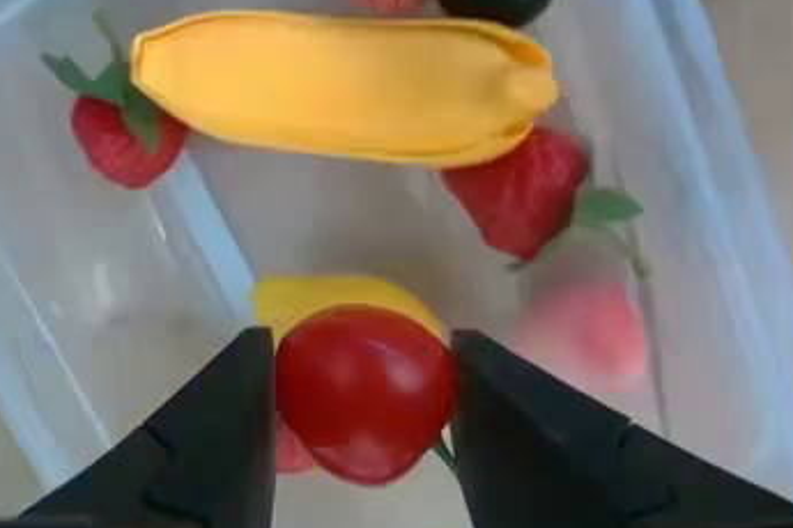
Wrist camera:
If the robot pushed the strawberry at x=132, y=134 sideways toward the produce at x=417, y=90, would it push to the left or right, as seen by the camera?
Right.
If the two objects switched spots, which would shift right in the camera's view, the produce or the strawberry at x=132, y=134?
The strawberry.
